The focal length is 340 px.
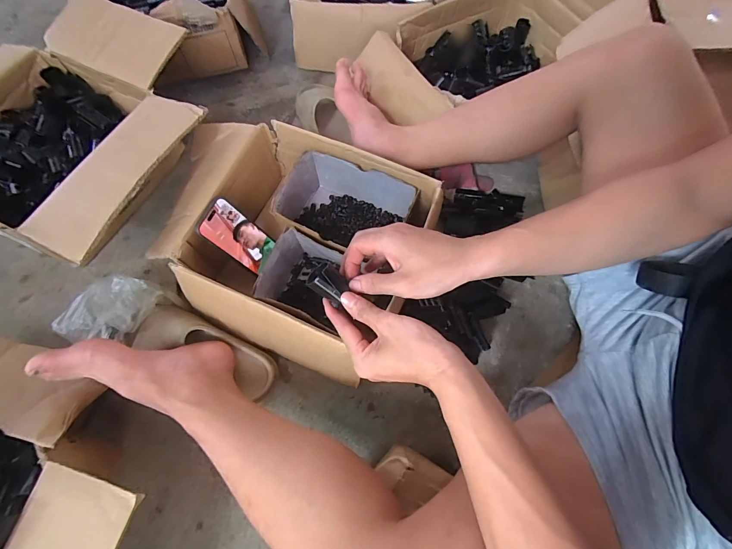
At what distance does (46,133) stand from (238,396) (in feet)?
2.02

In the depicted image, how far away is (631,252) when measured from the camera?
1.147ft

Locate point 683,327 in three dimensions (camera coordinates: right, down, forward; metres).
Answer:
(0.326, 0.055, 0.352)

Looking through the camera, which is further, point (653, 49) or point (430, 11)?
point (430, 11)

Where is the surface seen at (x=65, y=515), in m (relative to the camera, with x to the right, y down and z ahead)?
(-0.310, 0.249, 0.355)

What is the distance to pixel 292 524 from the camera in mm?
331

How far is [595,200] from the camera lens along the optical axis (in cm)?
34.2

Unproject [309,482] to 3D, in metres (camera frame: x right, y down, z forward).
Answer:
(-0.057, 0.211, 0.348)

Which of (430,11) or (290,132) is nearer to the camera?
(290,132)

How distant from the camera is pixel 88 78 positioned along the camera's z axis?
2.299ft

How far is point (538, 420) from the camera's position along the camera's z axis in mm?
414

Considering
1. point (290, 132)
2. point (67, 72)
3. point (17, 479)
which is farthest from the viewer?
point (67, 72)

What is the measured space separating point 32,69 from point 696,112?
3.582ft

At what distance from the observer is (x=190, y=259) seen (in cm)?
50.8

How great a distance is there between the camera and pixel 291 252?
57.8cm

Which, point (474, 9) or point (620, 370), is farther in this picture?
point (474, 9)

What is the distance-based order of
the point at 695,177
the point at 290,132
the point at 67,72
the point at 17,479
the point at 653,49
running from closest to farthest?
the point at 695,177 < the point at 17,479 < the point at 653,49 < the point at 290,132 < the point at 67,72

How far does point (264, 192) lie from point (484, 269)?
476mm

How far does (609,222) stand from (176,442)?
614mm

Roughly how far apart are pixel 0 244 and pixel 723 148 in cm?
104.8

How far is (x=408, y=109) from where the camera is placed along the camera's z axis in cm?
66.7

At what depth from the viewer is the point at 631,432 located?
36.8 cm

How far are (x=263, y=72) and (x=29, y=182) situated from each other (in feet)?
1.73
